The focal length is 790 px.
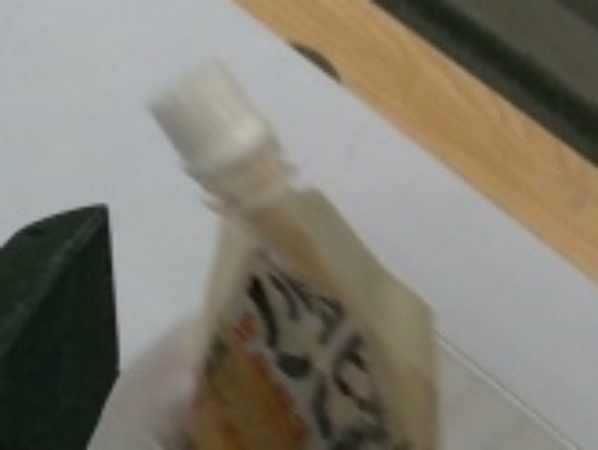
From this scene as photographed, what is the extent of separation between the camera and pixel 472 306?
0.336 metres

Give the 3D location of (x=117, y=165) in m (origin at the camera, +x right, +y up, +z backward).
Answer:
(-0.075, 0.025, -0.326)

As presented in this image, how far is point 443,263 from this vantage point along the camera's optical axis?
1.130 ft

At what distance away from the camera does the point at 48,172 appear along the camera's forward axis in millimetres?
316

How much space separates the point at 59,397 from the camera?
3.22 inches

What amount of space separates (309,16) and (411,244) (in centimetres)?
16.2

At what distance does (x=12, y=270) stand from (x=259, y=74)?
30.3 cm

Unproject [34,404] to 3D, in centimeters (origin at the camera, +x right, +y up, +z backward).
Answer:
(-2.5, -1.7, -7.5)

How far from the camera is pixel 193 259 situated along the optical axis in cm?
31.1

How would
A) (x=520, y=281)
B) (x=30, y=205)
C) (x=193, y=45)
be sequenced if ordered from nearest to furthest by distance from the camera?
(x=30, y=205) → (x=520, y=281) → (x=193, y=45)

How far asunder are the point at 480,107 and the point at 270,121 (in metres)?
0.137

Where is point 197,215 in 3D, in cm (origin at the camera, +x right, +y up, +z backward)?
(-4.1, 0.4, -32.3)

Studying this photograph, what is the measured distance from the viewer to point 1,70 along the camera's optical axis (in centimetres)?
33.7

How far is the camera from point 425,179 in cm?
36.7

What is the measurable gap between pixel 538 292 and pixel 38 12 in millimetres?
260

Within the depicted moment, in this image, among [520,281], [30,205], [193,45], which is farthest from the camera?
[193,45]

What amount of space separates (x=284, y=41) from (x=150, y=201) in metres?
0.144

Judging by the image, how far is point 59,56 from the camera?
0.350m

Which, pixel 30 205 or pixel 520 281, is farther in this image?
pixel 520 281

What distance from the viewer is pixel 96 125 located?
335 millimetres

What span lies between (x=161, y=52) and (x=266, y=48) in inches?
2.05

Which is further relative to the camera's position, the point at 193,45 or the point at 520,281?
the point at 193,45

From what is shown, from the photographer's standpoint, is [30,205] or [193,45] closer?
[30,205]
